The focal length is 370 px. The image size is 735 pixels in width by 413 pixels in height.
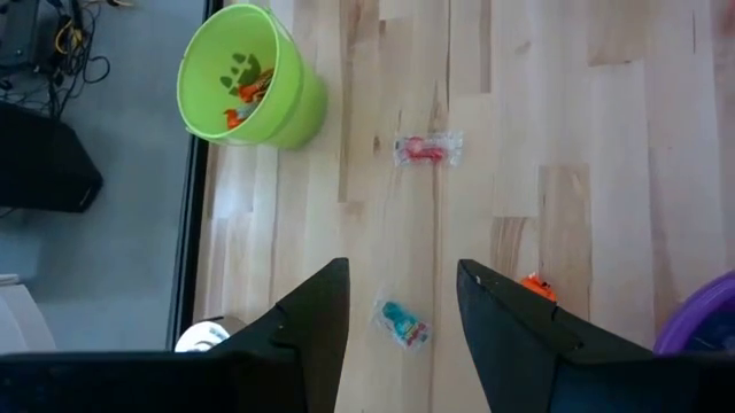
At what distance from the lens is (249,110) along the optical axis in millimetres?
448

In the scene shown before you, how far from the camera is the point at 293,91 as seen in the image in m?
0.383

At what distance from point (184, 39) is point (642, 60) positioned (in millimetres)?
2201

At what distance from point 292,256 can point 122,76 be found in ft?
7.737

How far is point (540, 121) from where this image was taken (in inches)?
14.07

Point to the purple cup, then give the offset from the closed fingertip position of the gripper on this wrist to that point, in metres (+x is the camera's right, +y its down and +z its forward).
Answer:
[702,324], offset (0.160, 0.040, 0.079)

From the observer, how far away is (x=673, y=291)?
0.298 m

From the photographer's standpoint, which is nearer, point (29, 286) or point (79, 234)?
point (79, 234)

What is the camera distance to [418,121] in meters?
0.413

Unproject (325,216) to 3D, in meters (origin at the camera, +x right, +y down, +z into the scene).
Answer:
(-0.055, 0.008, 0.451)

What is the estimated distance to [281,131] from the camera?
1.362 ft

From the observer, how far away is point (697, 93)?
30.6 cm

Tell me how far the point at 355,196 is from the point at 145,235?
188.7 cm

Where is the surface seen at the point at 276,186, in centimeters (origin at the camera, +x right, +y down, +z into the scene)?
(-12.4, -3.1, 48.9)

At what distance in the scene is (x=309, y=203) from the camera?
463 millimetres

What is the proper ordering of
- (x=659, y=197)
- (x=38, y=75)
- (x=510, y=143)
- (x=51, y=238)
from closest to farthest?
(x=659, y=197), (x=510, y=143), (x=51, y=238), (x=38, y=75)

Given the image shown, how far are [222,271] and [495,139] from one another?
392 mm

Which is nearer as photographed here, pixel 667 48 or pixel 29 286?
pixel 667 48
